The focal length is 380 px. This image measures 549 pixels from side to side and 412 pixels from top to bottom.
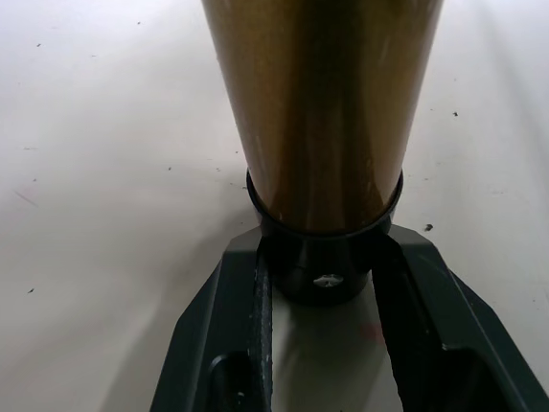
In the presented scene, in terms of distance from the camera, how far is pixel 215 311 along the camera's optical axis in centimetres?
6.5

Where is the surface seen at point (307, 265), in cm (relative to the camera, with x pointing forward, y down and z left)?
(7.9, 1.2, -0.7)

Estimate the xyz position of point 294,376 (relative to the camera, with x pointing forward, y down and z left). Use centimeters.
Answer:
(8.7, 3.9, -0.5)

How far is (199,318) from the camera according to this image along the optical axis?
65mm

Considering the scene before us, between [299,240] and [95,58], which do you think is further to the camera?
[95,58]

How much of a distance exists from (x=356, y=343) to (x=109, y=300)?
2.48 inches

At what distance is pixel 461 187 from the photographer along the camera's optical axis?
116mm

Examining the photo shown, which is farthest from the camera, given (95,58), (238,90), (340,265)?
(95,58)

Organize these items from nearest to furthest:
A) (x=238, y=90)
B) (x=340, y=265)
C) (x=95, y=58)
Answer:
(x=238, y=90), (x=340, y=265), (x=95, y=58)

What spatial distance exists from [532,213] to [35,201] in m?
0.152

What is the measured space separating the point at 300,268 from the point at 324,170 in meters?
0.028

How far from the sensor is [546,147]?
0.414 ft

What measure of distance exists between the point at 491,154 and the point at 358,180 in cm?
8.7

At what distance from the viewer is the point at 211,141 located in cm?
13.2

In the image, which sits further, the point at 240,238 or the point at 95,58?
the point at 95,58

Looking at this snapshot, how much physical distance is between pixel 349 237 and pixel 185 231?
0.056 metres

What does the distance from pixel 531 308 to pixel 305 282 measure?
0.188ft

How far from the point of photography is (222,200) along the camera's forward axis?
0.382 ft

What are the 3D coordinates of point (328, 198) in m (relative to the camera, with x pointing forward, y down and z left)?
(0.066, -0.001, -0.009)

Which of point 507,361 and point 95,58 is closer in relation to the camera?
point 507,361

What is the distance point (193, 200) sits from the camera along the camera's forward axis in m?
0.117

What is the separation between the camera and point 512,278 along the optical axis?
0.316 feet

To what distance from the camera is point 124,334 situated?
9.2 cm
